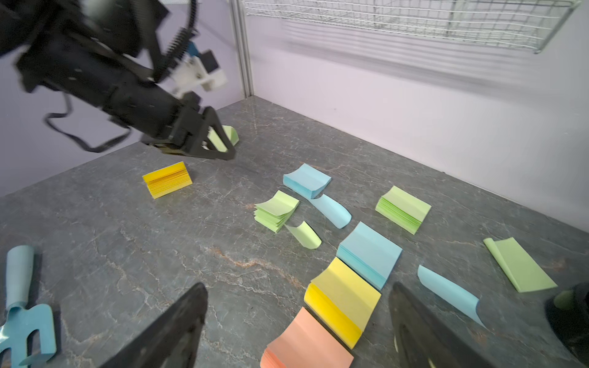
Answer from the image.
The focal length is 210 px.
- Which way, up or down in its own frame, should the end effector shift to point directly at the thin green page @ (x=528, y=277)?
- Down
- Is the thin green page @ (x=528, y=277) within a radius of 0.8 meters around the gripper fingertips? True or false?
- True
